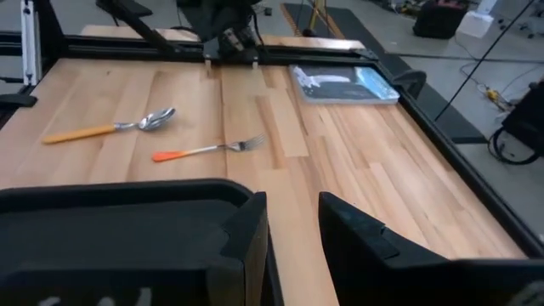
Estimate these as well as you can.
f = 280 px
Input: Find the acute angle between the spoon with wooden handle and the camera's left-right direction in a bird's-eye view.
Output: ~25 degrees
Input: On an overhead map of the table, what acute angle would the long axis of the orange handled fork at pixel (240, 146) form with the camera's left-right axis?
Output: ~23 degrees
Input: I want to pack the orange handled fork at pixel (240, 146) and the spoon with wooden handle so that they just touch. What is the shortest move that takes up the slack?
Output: ~5 cm
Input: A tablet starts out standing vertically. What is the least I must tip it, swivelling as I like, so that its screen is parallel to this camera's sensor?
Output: ~45 degrees
